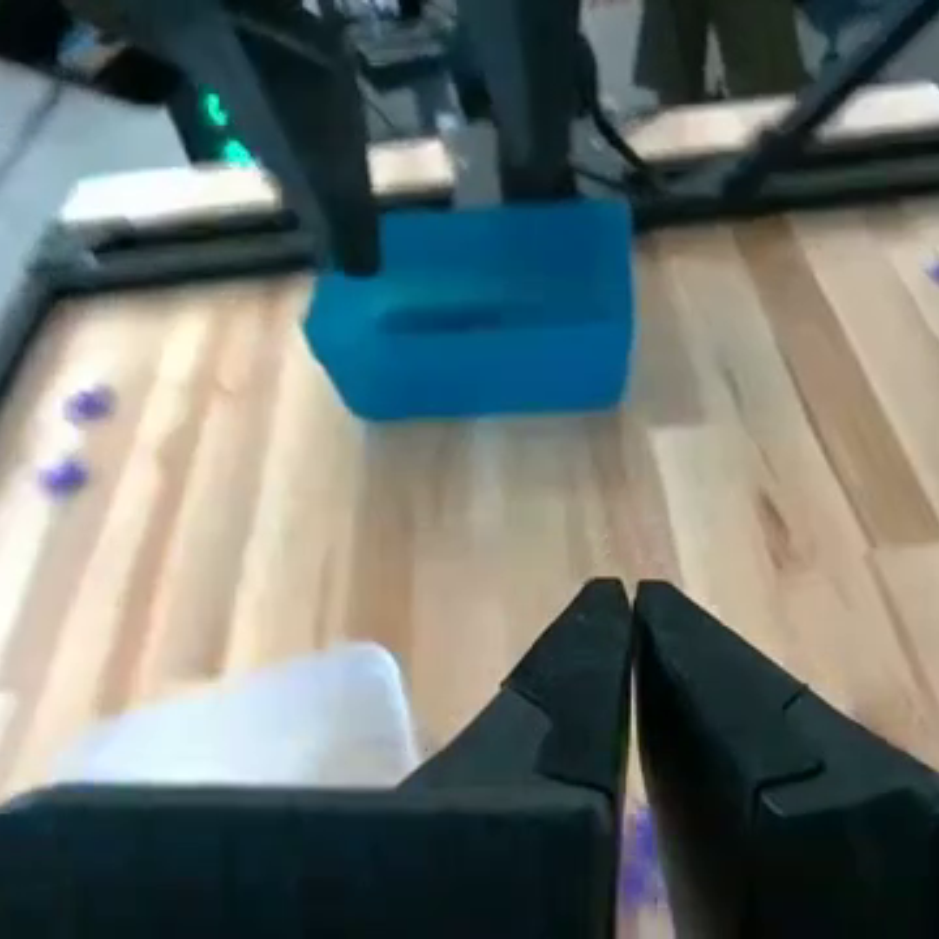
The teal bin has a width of 18 cm.
